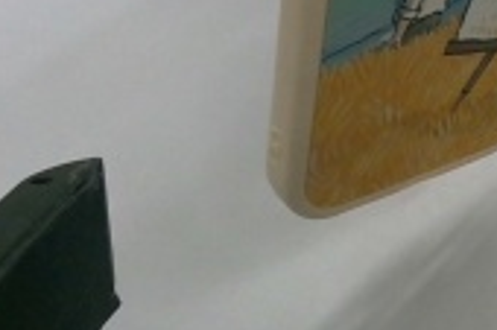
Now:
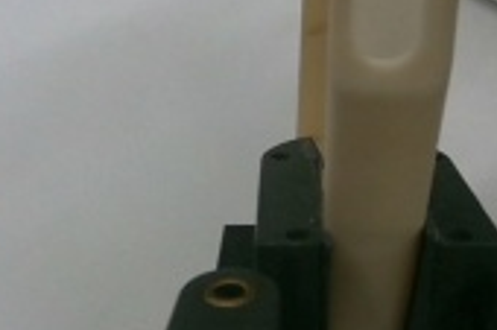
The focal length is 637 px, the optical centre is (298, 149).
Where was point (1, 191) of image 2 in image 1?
[42, 94]
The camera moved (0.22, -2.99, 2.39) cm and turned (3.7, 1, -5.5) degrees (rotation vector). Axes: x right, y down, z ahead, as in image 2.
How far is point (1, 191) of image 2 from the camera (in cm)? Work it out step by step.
Same point in image 1: (42, 94)
Lens distortion: small
With the camera's turn undone = (42, 94) rotated by (-3.7, -1, 5.5) degrees = (35, 110)
Disparity in y = 110 - 191 = -81 px
Pixels from centre = 110 - 149 = -39 px
Depth = (focal length · move down - pixels from centre · move ahead) / disparity = (637 · (-2.99) - (-39) · 2.39) / (-81) = (-1904.63 - (-93.21)) / (-81) = -1811.42 / (-81) = 22.4 cm
